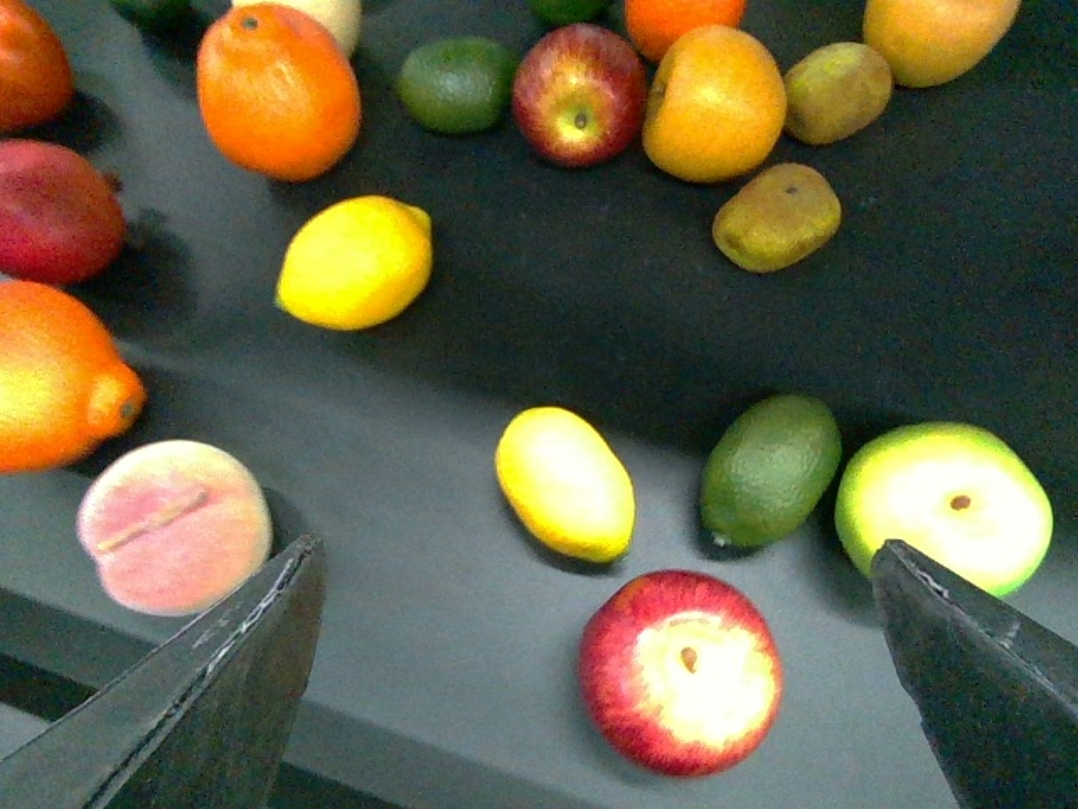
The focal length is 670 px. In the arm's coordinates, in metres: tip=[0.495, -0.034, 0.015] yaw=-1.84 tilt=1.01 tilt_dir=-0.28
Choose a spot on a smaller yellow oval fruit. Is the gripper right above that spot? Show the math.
Smaller yellow oval fruit: pixel (565, 482)
Spot straight below the gripper: (537, 698)
Error right in the image ≈ 0.010 m
Error up in the image ≈ 0.092 m
Image right, in the arm's axes = (cos(yaw), sin(yaw)) = (cos(-1.84), sin(-1.84)) = (-0.266, -0.964)
Image up, in the arm's axes = (-sin(yaw), cos(yaw)) = (0.964, -0.266)
Move = error right * image right + error up * image up = 0.010 * (-0.266, -0.964) + 0.092 * (0.964, -0.266) = (0.086, -0.034) m
Goal = tip + move = (0.495, -0.034) + (0.086, -0.034) = (0.581, -0.068) m
Length of the move = sqrt(0.086^2 + (-0.034)^2) = 0.092 m
Lined up (within 0.02 m)? 0.092 >= 0.02, so no
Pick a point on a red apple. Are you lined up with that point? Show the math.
Red apple: pixel (683, 669)
Spot straight below the gripper: (537, 698)
Error right in the image ≈ 0.057 m
Error up in the image ≈ 0.007 m
Image right, in the arm's axes = (cos(yaw), sin(yaw)) = (cos(-1.84), sin(-1.84)) = (-0.266, -0.964)
Image up, in the arm's axes = (-sin(yaw), cos(yaw)) = (0.964, -0.266)
Move = error right * image right + error up * image up = 0.057 * (-0.266, -0.964) + 0.007 * (0.964, -0.266) = (-0.008, -0.057) m
Goal = tip + move = (0.495, -0.034) + (-0.008, -0.057) = (0.487, -0.091) m
Length of the move = sqrt((-0.008)^2 + (-0.057)^2) = 0.058 m
Lined up (within 0.02 m)? 0.058 >= 0.02, so no
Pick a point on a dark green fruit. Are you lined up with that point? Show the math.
Dark green fruit: pixel (770, 467)
Spot straight below the gripper: (537, 698)
Error right in the image ≈ 0.107 m
Error up in the image ≈ 0.099 m
Image right, in the arm's axes = (cos(yaw), sin(yaw)) = (cos(-1.84), sin(-1.84)) = (-0.266, -0.964)
Image up, in the arm's axes = (-sin(yaw), cos(yaw)) = (0.964, -0.266)
Move = error right * image right + error up * image up = 0.107 * (-0.266, -0.964) + 0.099 * (0.964, -0.266) = (0.067, -0.129) m
Goal = tip + move = (0.495, -0.034) + (0.067, -0.129) = (0.562, -0.163) m
Length of the move = sqrt(0.067^2 + (-0.129)^2) = 0.145 m
Lined up (within 0.02 m)? 0.145 >= 0.02, so no
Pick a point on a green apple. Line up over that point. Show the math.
Green apple: pixel (944, 508)
Spot straight below the gripper: (537, 698)
Error right in the image ≈ 0.177 m
Error up in the image ≈ 0.076 m
Image right, in the arm's axes = (cos(yaw), sin(yaw)) = (cos(-1.84), sin(-1.84)) = (-0.266, -0.964)
Image up, in the arm's axes = (-sin(yaw), cos(yaw)) = (0.964, -0.266)
Move = error right * image right + error up * image up = 0.177 * (-0.266, -0.964) + 0.076 * (0.964, -0.266) = (0.026, -0.191) m
Goal = tip + move = (0.495, -0.034) + (0.026, -0.191) = (0.521, -0.225) m
Length of the move = sqrt(0.026^2 + (-0.191)^2) = 0.193 m
Lined up already (within 0.02 m)? 0.193 >= 0.02, so no
